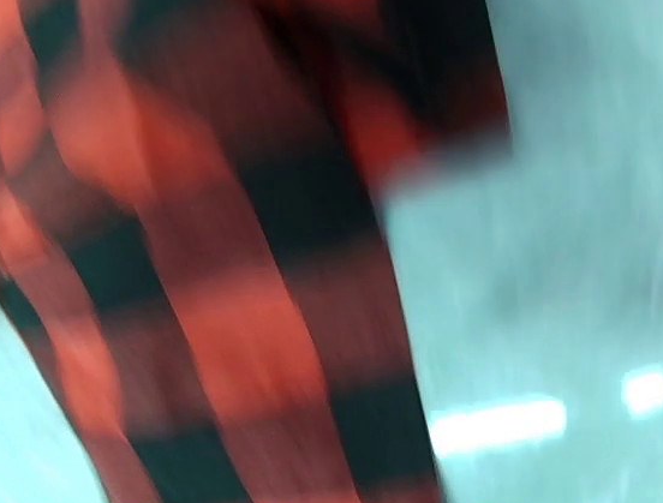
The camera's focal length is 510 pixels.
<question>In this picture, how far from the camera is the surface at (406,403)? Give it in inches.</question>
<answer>It's 5.7 in away.</answer>
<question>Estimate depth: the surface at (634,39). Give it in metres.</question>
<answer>Depth: 0.100 m.</answer>
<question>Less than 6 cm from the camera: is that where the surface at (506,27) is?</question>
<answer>No</answer>
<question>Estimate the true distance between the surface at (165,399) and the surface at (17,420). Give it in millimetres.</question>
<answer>Straight line: 150 mm.</answer>
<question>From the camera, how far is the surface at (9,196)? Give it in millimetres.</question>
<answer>About 194 mm from the camera.</answer>
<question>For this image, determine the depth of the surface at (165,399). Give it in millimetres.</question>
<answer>Depth: 179 mm.</answer>
